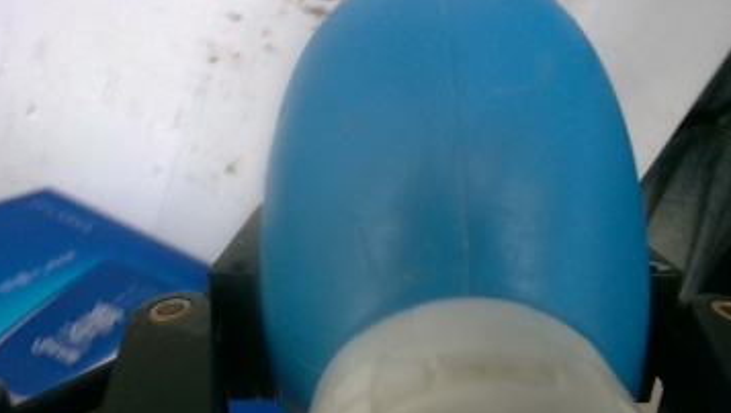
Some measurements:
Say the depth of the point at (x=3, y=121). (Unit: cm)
about 34.0cm
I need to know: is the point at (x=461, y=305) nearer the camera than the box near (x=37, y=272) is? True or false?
true
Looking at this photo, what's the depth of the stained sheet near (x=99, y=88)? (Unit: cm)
about 32.1cm
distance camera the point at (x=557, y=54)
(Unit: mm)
about 75mm
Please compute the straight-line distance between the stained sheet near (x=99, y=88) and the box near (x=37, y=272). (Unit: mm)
about 133mm
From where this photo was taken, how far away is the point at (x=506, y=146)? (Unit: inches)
about 2.7in
